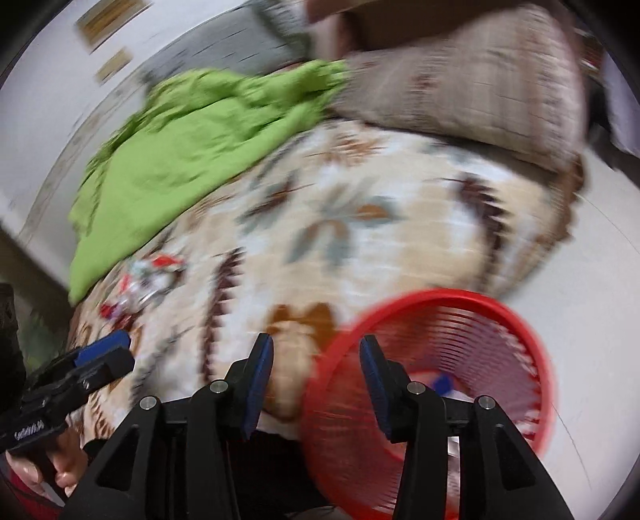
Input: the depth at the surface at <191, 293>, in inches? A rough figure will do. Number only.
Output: 14
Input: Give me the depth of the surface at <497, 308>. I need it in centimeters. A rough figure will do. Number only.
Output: 17
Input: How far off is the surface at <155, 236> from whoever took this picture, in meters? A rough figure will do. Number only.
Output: 0.63
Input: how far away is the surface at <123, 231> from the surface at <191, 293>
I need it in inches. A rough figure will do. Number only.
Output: 20
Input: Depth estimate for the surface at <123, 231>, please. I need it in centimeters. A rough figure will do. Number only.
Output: 61
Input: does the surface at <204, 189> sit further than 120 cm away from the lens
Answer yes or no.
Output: no
